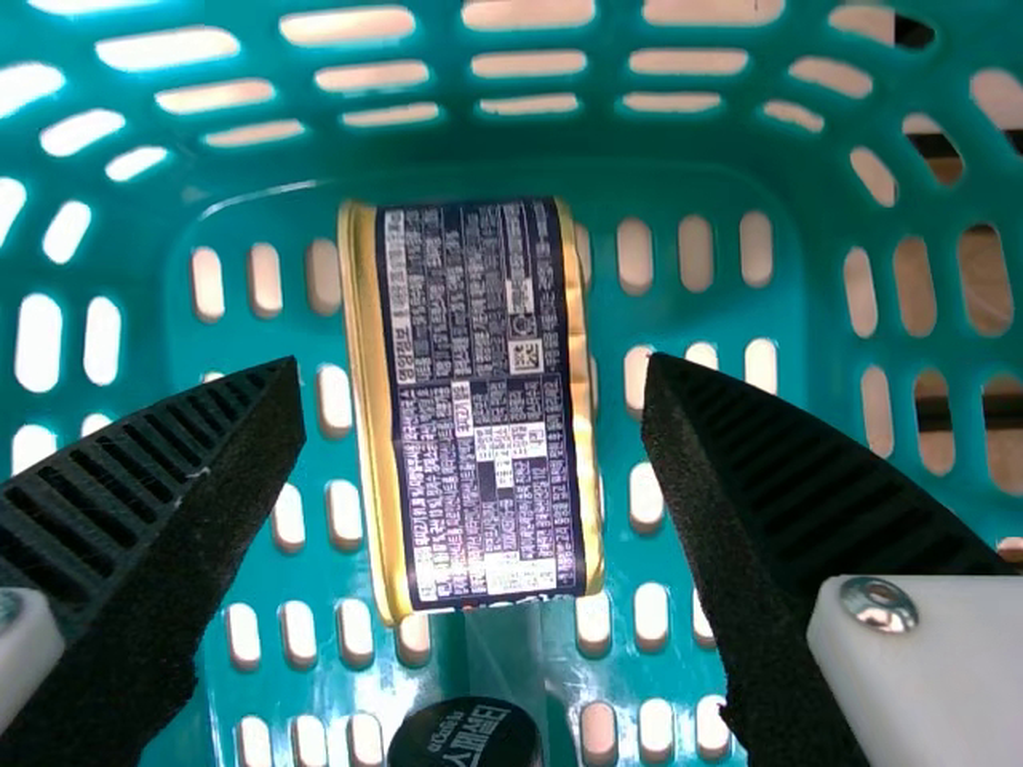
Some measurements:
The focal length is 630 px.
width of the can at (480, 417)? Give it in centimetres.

5.5

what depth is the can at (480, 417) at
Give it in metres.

0.141

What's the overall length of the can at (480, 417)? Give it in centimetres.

9.1

